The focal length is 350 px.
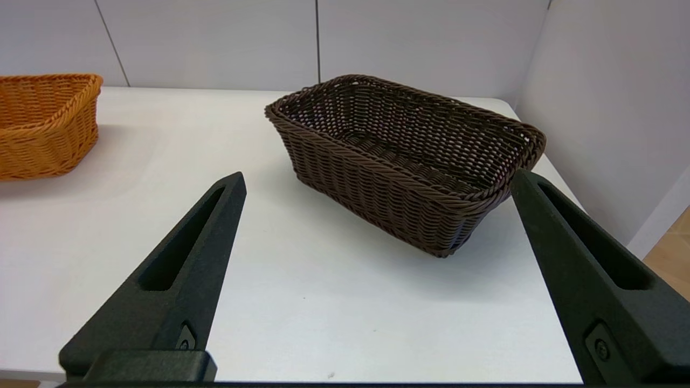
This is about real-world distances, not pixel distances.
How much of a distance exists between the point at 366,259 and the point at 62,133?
1.379 ft

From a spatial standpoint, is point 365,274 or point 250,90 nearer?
point 365,274

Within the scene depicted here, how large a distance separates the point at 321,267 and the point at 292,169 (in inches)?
7.01

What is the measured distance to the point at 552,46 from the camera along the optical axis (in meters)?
0.55

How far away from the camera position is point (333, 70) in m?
0.65

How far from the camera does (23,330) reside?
287 millimetres

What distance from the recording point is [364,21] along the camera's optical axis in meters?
0.59

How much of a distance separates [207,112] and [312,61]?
0.697 feet

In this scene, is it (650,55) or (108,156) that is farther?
(108,156)

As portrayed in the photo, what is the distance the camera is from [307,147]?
38.5 cm

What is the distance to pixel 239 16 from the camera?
60.2 centimetres

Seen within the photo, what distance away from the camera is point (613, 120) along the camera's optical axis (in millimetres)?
411

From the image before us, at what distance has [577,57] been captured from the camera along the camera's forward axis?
18.89 inches

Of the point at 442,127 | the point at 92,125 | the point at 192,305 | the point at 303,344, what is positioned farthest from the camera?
the point at 92,125

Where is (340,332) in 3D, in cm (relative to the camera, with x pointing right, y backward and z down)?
(-0.4, -28.5, 11.1)

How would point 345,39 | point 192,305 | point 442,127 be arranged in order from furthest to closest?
point 345,39
point 442,127
point 192,305

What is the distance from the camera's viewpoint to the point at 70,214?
1.320 feet

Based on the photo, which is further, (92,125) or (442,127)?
(92,125)

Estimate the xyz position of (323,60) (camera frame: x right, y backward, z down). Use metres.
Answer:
(-0.041, -0.641, -0.252)

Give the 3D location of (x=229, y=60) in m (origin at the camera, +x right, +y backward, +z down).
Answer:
(-0.218, -0.654, -0.258)

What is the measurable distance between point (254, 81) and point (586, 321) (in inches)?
27.22

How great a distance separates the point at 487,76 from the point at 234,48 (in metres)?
0.47

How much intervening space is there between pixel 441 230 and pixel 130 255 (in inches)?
12.17
